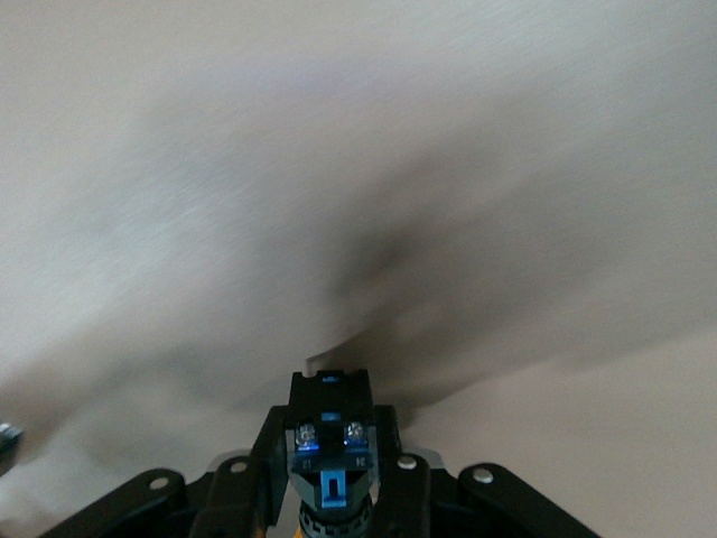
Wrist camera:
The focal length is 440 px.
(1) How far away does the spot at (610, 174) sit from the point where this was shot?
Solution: around 5.0 in
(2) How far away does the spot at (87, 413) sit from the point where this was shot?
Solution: around 7.9 in
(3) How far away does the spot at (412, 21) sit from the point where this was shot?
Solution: around 4.6 in
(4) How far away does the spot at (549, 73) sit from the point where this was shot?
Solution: around 4.7 in
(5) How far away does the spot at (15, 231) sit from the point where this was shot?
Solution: around 6.4 in
